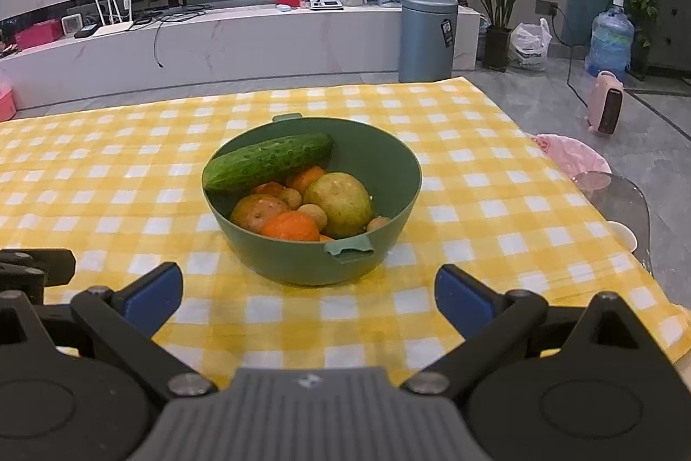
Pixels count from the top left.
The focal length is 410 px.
[request] Is the width of the cucumber too great for fingers that open to 6.6 cm? Return a boolean.
[reply] False
[request] Across the image, toward the cucumber, which way does the green plastic bowl @ (365,151) need to go? Left or right?
[reply] Left
